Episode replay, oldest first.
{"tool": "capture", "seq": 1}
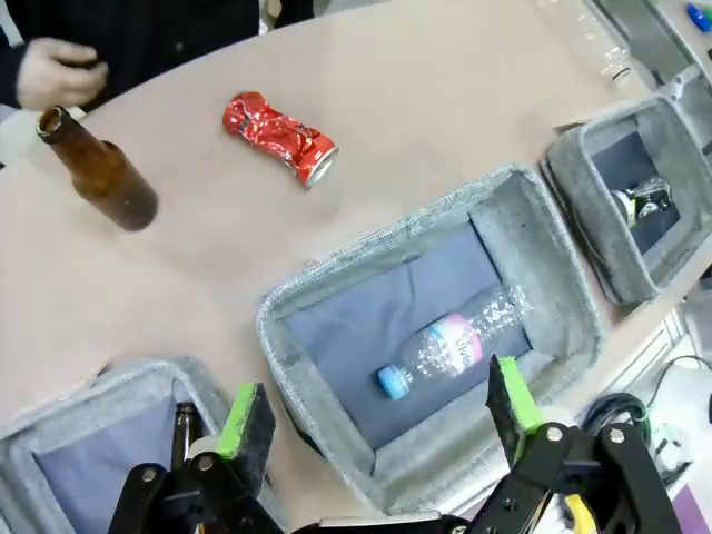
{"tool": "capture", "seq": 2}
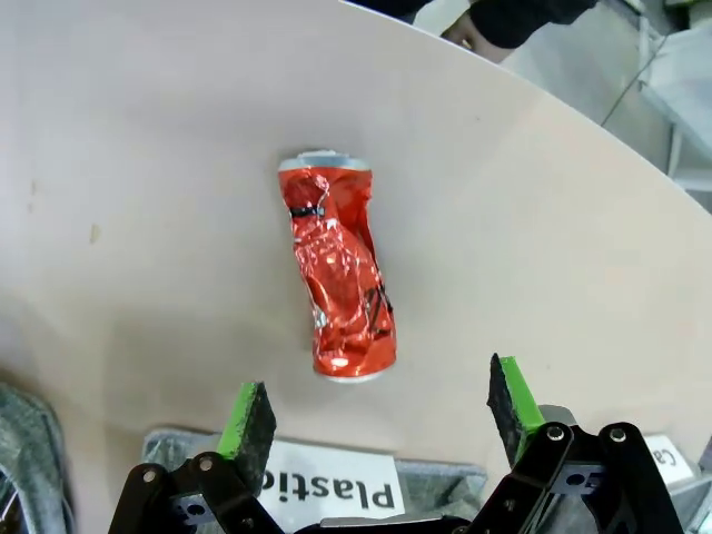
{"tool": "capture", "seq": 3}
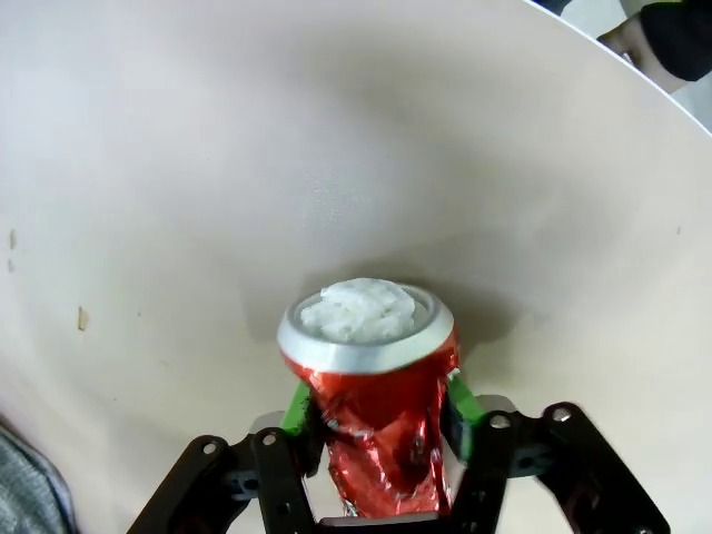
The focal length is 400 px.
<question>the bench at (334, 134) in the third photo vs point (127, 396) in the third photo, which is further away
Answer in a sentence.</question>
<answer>Point (127, 396) in the third photo sits farther back.</answer>
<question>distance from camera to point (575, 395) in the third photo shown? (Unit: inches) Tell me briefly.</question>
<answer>Roughly 5.9 in from the viewpoint.</answer>
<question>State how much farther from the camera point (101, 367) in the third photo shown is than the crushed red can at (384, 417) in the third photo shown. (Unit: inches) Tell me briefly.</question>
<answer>Approximately 1.8 in.</answer>
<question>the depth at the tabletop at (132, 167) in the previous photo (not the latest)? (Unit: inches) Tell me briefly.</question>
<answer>About 8.5 in.</answer>
